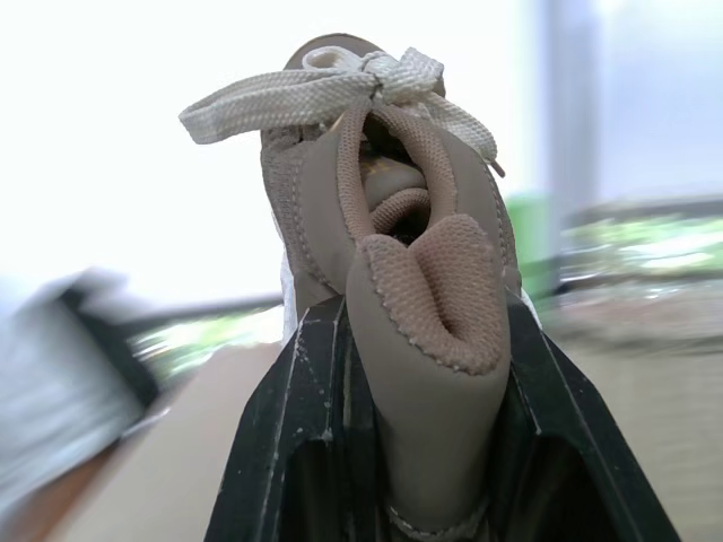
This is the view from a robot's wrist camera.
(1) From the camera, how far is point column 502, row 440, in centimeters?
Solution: 6.0
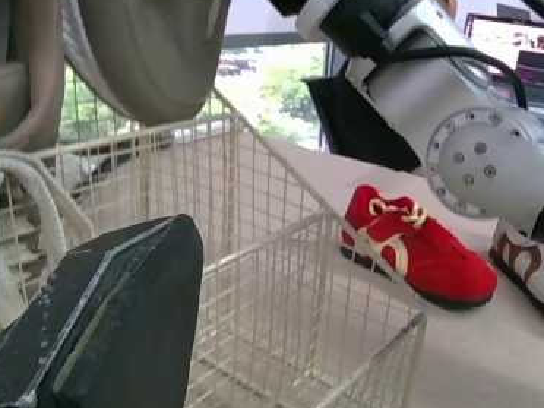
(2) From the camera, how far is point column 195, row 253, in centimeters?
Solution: 9.8
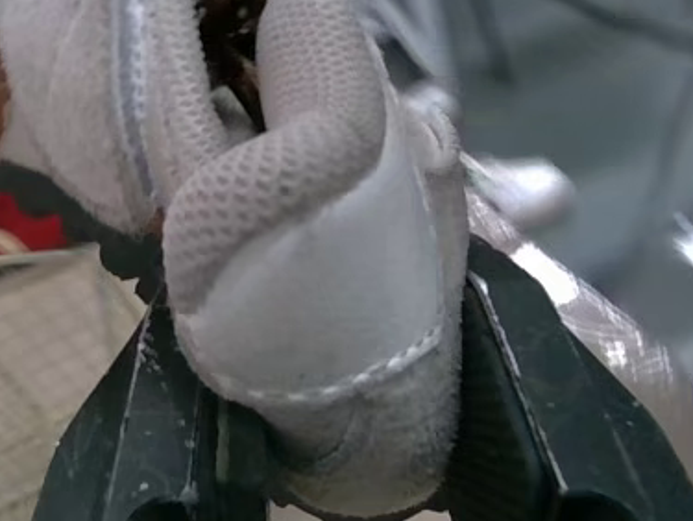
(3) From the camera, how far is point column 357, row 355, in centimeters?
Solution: 6.1
